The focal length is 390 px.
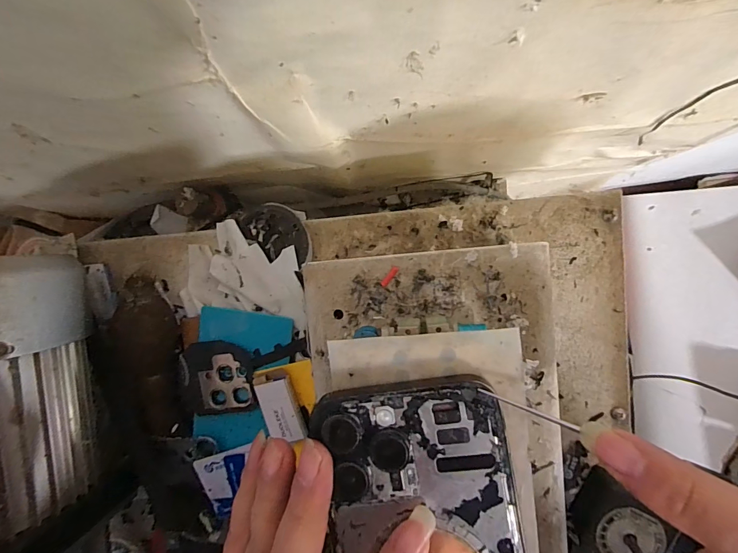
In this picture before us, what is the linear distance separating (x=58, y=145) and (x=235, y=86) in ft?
0.48

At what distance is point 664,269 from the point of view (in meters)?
0.68

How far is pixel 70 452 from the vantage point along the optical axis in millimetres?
249

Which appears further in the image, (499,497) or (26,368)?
(26,368)

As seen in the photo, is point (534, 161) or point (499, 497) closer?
point (499, 497)

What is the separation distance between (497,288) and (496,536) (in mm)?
111

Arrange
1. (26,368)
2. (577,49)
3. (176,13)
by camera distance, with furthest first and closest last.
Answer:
(26,368), (577,49), (176,13)

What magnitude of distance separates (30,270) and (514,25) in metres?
0.28

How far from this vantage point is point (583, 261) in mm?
268

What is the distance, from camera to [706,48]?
19.4 cm

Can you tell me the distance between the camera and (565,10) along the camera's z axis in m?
0.16

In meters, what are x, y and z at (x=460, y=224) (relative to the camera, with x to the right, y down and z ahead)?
(0.065, -0.037, 0.275)

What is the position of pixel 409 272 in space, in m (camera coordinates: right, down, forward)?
(0.022, -0.002, 0.210)

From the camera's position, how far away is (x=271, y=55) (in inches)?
6.94

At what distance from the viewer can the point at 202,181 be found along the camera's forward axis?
367 mm

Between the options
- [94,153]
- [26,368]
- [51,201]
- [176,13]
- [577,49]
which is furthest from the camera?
[51,201]

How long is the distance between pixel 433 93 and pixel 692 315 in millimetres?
709

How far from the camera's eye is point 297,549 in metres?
0.15

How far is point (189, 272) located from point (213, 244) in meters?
0.03

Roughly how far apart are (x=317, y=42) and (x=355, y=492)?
0.629 feet

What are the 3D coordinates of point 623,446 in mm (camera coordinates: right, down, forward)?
(84, 56, 127)

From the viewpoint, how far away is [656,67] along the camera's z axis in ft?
0.69
